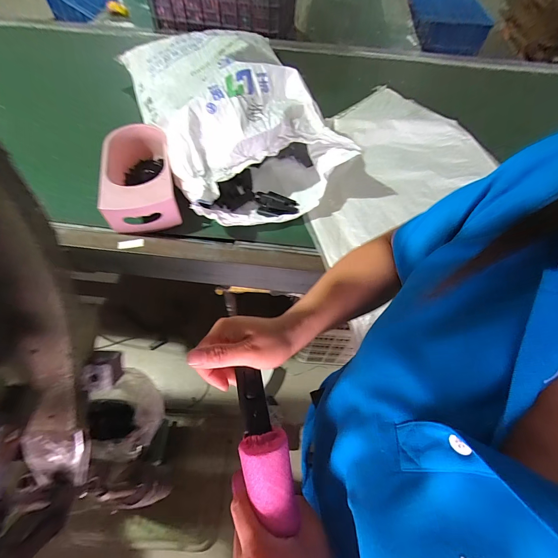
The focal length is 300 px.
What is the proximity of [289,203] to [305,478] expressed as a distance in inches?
23.03

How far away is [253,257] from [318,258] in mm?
144

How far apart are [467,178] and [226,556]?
56.71 inches

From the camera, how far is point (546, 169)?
0.666 feet

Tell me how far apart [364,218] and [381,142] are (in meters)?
0.384

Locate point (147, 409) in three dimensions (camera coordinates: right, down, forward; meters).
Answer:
(-0.206, 0.205, 0.475)

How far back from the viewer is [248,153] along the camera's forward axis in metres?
0.692

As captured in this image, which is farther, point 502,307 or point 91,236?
point 91,236

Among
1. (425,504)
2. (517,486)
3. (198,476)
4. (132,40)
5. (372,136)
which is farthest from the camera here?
(132,40)

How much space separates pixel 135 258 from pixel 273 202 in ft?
1.122

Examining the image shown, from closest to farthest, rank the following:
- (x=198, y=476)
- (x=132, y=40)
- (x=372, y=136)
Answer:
1. (x=372, y=136)
2. (x=198, y=476)
3. (x=132, y=40)

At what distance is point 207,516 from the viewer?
1.033m

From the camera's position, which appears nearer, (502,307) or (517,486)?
(517,486)

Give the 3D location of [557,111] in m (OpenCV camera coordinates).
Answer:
(1.043, -0.627, 1.135)

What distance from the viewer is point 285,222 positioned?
72.4cm

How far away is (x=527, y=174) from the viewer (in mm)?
213

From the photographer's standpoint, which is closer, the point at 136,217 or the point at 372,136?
the point at 136,217

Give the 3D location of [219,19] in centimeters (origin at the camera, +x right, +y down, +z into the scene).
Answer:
(-39.0, -169.0, 197.4)

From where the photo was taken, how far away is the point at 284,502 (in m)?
0.257

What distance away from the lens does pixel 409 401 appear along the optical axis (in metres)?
0.207

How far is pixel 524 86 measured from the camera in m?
1.174

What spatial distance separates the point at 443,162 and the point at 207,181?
70.4 centimetres

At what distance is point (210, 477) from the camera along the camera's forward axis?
109.2cm
